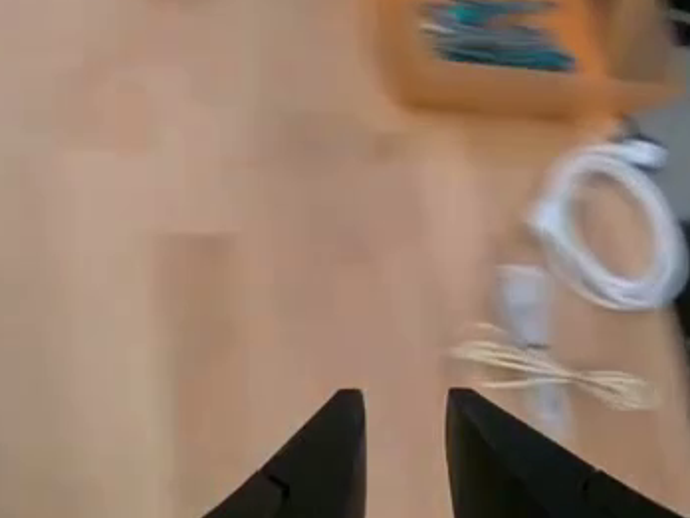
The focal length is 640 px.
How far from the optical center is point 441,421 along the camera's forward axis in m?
0.416

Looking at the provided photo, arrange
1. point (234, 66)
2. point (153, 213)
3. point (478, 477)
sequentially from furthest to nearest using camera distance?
point (234, 66), point (153, 213), point (478, 477)

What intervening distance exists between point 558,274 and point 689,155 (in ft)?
6.062

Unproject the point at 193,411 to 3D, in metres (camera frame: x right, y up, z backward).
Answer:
(-0.084, -0.085, -0.353)

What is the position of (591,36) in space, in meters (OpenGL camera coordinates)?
(0.231, 0.207, -0.613)

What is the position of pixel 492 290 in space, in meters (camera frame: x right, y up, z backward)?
(0.108, -0.024, -0.470)

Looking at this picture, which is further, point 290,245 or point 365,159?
point 365,159

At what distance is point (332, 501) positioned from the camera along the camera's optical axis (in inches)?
2.63

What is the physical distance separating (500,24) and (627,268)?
0.230 meters

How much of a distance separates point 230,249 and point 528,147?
0.272m

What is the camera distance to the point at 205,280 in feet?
1.245

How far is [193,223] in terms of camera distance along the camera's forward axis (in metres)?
0.388

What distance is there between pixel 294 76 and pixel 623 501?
0.422m

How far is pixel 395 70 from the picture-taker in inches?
18.99

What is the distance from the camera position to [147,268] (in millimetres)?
367

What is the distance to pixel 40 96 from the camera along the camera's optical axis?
0.373 metres

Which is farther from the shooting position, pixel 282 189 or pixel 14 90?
pixel 282 189

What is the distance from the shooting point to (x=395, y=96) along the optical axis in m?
0.488

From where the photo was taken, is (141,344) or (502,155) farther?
(502,155)

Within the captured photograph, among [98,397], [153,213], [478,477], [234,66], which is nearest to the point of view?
[478,477]

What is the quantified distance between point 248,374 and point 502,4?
392 millimetres

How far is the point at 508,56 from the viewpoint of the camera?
0.536 m

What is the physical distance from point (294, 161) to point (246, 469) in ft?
0.655
